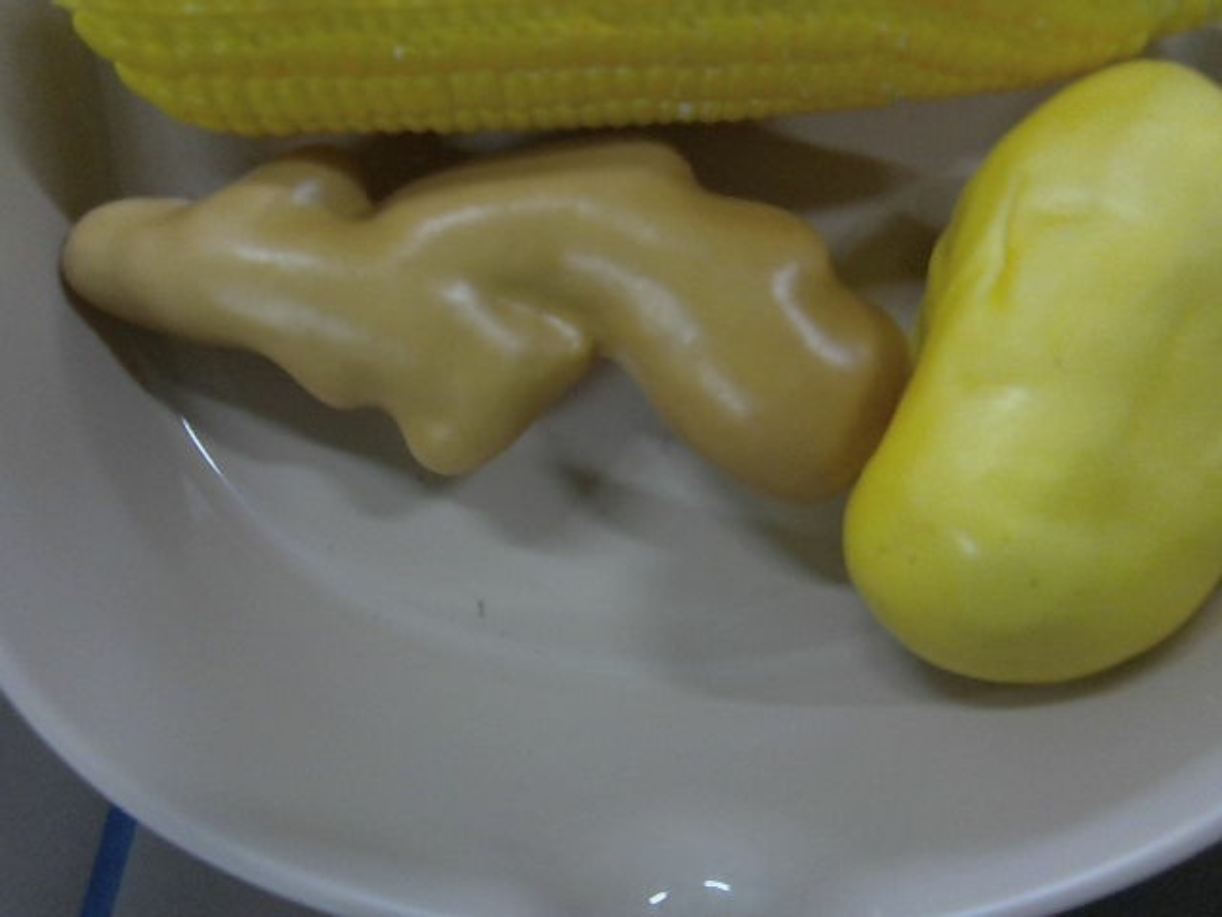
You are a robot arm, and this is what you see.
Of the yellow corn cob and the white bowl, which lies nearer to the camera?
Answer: The yellow corn cob.
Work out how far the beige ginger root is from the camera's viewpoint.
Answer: Approx. 5.2 in.
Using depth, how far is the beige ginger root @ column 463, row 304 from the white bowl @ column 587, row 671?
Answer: Approx. 2.6 in.
